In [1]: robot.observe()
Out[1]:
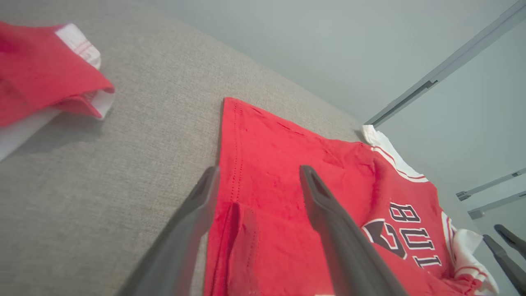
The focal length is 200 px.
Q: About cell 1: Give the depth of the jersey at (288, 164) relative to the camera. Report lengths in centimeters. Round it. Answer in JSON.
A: {"estimate_cm": 19}
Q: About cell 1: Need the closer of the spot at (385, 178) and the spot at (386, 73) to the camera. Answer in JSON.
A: {"estimate": "spot at (385, 178)"}
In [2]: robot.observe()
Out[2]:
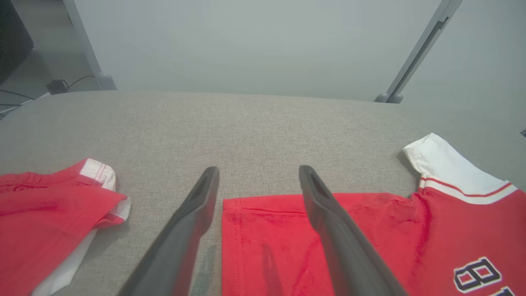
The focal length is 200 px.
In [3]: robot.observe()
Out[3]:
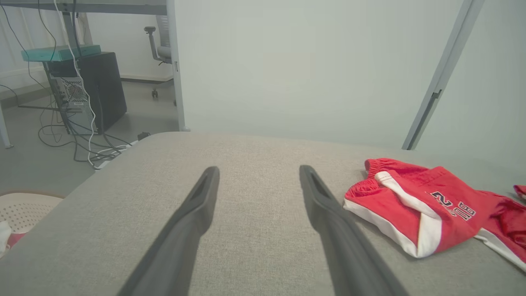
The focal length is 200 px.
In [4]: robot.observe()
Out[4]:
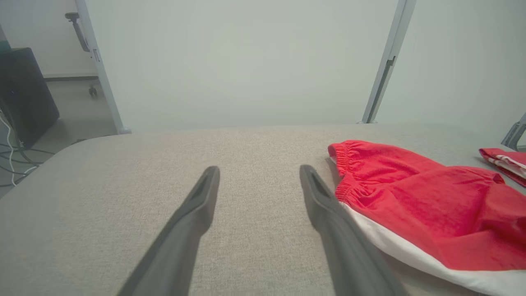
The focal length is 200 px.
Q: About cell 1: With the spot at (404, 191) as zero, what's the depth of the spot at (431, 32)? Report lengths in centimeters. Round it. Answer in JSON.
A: {"estimate_cm": 26}
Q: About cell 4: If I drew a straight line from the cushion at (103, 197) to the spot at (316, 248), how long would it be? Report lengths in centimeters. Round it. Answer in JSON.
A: {"estimate_cm": 28}
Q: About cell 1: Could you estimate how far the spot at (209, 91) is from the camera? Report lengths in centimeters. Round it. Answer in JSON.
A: {"estimate_cm": 21}
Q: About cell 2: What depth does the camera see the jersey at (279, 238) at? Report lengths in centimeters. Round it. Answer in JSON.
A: {"estimate_cm": 19}
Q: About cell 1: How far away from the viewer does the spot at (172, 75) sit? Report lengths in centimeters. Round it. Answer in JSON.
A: {"estimate_cm": 19}
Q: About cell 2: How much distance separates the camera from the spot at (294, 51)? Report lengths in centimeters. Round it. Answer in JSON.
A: {"estimate_cm": 61}
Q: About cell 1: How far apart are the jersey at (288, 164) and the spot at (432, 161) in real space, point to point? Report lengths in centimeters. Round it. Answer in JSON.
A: {"estimate_cm": 115}
